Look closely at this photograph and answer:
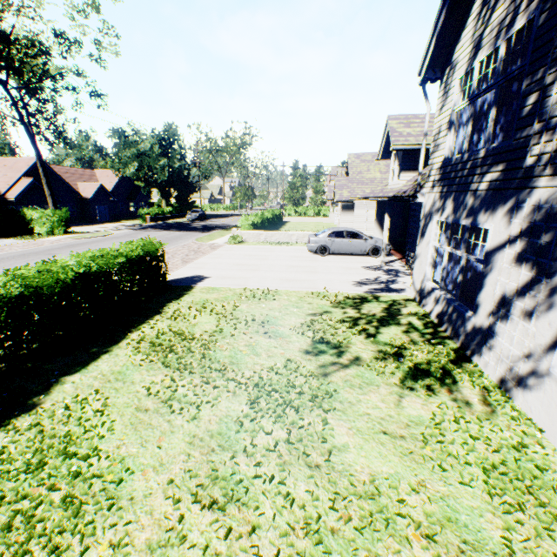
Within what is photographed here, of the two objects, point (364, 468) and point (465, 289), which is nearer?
point (364, 468)

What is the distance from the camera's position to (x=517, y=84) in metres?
5.42

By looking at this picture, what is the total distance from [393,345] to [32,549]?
6.52 m

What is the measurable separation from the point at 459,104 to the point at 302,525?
9.14 m

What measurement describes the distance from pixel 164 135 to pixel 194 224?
18983 mm

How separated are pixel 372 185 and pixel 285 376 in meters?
24.2

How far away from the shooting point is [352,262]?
1514cm

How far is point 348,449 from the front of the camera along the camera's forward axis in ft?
12.7

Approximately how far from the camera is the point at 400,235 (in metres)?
18.9

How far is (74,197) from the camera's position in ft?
123

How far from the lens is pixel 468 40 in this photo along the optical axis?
21.9 ft

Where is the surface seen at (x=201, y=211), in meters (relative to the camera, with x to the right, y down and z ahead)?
(-12.19, -10.67, 44.06)

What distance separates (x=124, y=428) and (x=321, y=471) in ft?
9.71

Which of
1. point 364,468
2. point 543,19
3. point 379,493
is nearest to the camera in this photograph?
point 379,493

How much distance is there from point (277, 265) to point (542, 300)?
10913 mm

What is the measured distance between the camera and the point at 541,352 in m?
4.21

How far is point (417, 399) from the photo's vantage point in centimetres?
485

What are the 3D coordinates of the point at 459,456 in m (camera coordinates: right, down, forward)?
(2.45, 2.41, 3.77)

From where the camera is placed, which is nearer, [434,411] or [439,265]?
[434,411]

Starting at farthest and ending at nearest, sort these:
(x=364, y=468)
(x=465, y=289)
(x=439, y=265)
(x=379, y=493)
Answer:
(x=439, y=265) → (x=465, y=289) → (x=364, y=468) → (x=379, y=493)

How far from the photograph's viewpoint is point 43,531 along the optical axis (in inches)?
114

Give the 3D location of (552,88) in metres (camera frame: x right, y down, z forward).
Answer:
(4.11, -2.86, 4.18)
